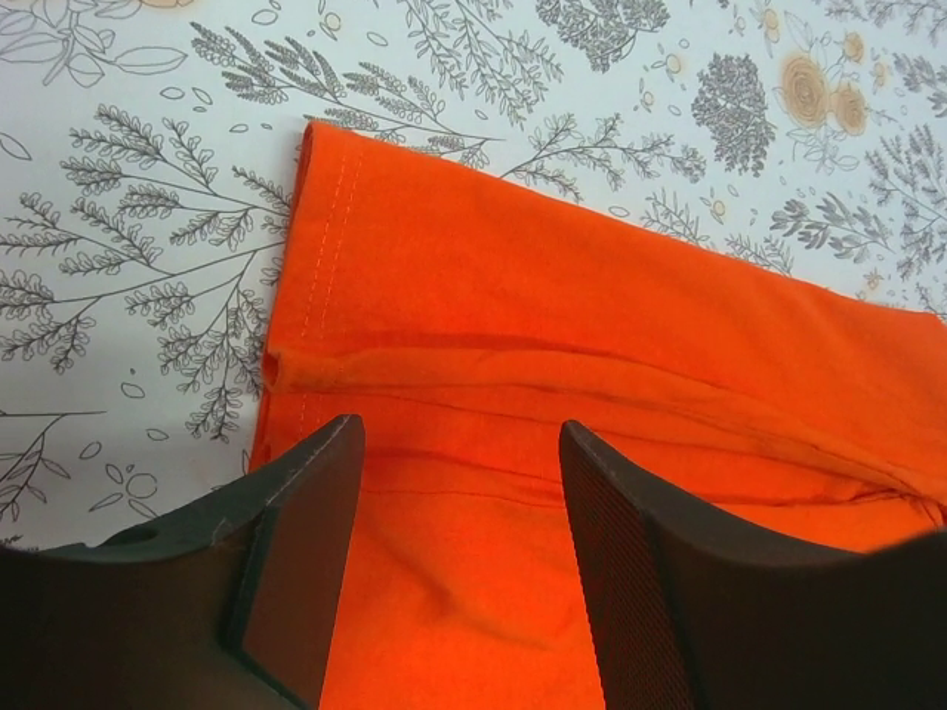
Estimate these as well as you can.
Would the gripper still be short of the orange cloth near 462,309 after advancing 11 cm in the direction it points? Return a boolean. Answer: False
